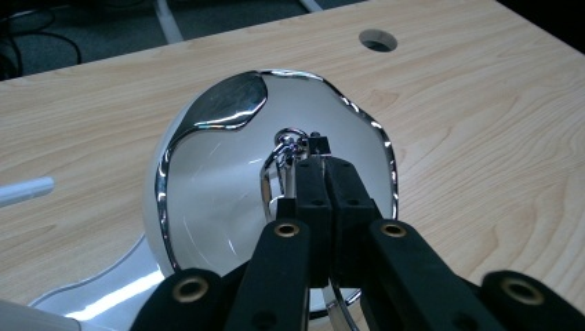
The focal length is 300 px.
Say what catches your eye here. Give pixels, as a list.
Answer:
- shiny chrome dome lid (228, 179)
- small metal ring handle (287, 138)

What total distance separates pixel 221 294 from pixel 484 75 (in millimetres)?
412

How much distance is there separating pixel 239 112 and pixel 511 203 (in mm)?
254

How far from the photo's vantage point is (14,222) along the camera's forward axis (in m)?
0.21

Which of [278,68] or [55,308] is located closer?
[55,308]

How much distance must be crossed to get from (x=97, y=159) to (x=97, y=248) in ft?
0.26

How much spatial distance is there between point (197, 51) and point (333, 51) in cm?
15.7

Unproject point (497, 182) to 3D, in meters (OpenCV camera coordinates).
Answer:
(0.185, 0.015, 0.269)

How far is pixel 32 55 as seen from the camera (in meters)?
1.29

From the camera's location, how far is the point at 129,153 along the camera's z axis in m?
0.25

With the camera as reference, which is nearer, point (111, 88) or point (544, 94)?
point (111, 88)

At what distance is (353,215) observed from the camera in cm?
7.9

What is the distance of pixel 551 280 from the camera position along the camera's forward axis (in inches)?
8.72

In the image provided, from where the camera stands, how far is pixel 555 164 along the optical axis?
11.31 inches

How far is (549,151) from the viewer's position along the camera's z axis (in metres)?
0.30

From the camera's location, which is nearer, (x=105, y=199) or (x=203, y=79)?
(x=105, y=199)

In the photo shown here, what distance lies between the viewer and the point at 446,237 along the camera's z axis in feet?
0.77

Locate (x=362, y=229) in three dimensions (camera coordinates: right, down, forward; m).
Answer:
(0.018, 0.017, 0.079)
